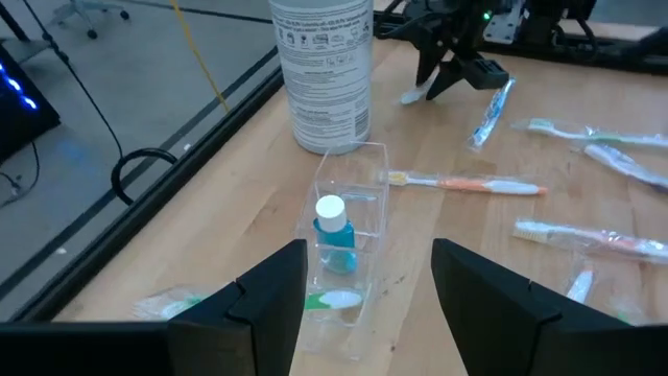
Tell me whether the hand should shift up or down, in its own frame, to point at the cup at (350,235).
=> down
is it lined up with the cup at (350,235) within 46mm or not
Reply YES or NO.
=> NO
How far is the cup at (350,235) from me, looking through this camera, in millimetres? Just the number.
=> 284
